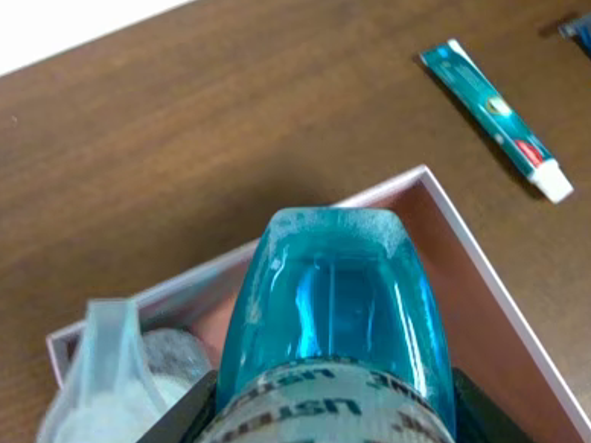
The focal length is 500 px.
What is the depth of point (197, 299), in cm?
25.4
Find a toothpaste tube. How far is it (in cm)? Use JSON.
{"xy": [448, 60], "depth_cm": 37.4}
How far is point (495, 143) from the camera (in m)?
0.36
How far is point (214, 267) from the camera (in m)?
0.23
